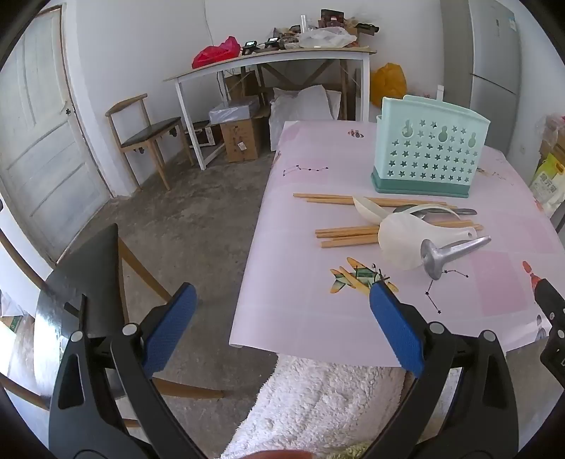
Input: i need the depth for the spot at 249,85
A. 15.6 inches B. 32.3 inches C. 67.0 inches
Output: C. 67.0 inches
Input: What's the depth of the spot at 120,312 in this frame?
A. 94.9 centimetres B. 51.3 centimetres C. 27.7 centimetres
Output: C. 27.7 centimetres
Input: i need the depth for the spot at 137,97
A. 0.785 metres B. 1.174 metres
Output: B. 1.174 metres
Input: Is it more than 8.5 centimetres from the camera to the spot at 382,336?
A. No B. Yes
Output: B. Yes
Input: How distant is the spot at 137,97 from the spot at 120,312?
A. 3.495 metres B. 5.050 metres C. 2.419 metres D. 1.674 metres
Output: D. 1.674 metres
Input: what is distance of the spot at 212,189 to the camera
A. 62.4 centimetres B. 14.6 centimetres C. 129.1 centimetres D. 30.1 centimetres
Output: C. 129.1 centimetres
